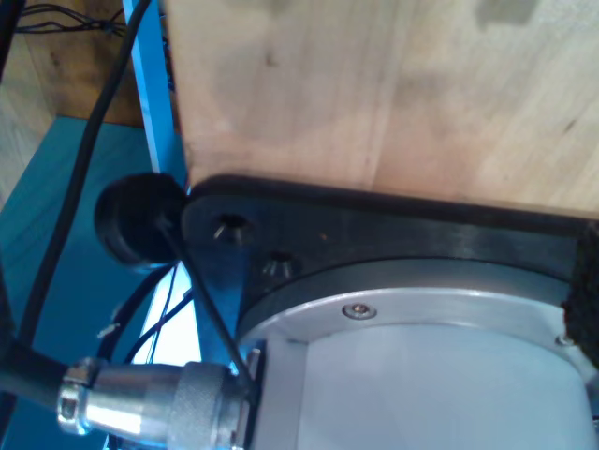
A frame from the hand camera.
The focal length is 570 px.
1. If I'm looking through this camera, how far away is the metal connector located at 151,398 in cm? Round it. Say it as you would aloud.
fifteen centimetres
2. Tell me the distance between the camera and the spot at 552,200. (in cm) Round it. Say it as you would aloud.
thirteen centimetres
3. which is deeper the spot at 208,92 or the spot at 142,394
the spot at 142,394
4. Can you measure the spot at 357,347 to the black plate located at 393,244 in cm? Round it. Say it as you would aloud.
three centimetres
